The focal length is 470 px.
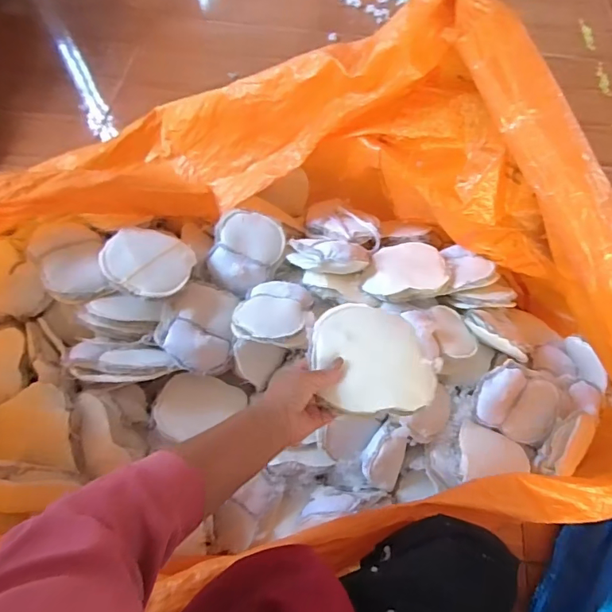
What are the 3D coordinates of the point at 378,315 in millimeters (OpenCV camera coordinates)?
(97, 14, 611)

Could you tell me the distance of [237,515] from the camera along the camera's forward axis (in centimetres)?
83.5

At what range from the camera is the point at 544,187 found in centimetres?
67.5

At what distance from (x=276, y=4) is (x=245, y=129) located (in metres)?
1.397

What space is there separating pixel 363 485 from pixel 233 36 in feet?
6.921

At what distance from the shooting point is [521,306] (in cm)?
110.5

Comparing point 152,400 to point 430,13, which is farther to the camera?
point 152,400

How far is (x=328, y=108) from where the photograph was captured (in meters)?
0.910

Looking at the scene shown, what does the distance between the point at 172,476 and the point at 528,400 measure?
0.696 m

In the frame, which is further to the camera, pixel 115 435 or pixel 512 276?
pixel 512 276

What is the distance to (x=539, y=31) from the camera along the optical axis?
1.906 meters

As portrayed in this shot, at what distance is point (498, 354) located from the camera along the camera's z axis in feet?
3.084

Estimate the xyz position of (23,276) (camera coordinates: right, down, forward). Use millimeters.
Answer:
(-509, -44, 943)

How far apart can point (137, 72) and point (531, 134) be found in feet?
5.008

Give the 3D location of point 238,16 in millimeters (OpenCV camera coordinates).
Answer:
(-271, -1233, 2260)

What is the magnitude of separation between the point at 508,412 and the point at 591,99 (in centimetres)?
134.0

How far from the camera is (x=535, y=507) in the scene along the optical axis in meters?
0.636

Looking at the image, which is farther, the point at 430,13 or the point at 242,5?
the point at 242,5

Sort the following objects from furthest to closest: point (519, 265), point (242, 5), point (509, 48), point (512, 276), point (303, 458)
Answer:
point (242, 5) > point (512, 276) > point (519, 265) > point (303, 458) > point (509, 48)

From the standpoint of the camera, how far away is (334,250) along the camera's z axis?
93.9 centimetres

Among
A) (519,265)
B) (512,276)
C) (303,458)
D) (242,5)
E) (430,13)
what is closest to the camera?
(430,13)

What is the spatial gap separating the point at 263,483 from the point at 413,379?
406 millimetres

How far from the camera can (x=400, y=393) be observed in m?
0.574
